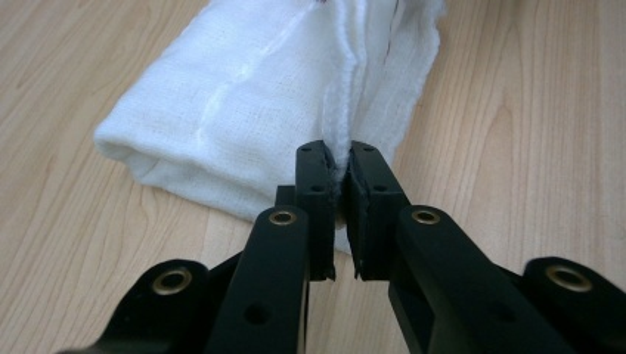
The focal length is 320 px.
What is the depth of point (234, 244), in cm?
14.6
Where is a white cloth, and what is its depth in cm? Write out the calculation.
Location: (284, 74)
Edge pixels: (114, 109), (411, 109)
Size in pixels = 411 − 114 = 297 px
Physical size ≈ 13.5 cm
Distance from the camera = focal length × physical size ÷ size in pixels = 320 × 13.5 ÷ 297 = 14.5 cm
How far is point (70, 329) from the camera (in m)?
0.14
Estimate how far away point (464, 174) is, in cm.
14.2
